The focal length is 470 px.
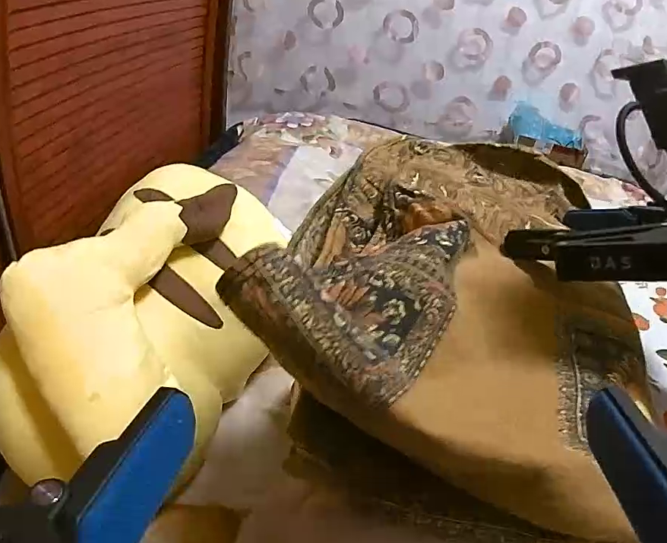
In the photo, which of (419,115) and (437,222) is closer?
(437,222)

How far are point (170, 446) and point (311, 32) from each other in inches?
80.19

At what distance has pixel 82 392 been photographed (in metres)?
0.282

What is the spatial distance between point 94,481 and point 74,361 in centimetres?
25.5

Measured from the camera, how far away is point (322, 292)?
0.489 feet

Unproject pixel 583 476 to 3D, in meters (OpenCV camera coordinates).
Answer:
(0.083, 0.071, 0.134)

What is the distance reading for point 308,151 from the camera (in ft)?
3.614

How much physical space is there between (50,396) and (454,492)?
0.880 ft

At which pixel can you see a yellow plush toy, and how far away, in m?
(97, 315), 0.316 m

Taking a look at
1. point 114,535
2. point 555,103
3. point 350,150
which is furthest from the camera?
point 555,103

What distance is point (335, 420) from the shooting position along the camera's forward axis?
0.552ft

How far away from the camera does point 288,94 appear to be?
199.9cm

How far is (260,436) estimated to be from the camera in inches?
18.74

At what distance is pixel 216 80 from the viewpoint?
1.089 meters

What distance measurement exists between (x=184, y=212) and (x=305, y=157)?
688 mm

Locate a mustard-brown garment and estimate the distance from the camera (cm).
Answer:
(477,361), 17.9 cm

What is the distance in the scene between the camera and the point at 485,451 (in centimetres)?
13.5

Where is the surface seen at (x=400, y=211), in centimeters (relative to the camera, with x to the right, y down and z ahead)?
(3.6, -3.3, 25.4)

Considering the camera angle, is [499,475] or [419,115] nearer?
[499,475]
